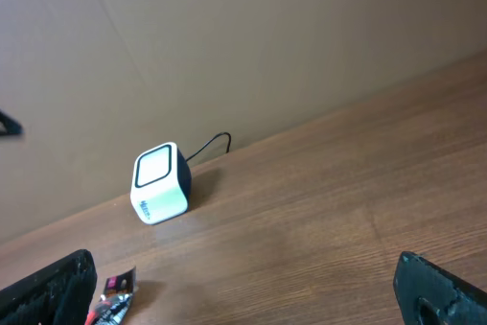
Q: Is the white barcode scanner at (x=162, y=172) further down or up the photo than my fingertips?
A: Up
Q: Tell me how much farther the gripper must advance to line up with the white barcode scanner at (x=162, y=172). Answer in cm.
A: 39cm
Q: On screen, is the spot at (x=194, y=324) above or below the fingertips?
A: Below
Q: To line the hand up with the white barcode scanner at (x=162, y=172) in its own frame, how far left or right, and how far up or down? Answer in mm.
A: Left by 142mm; down by 176mm
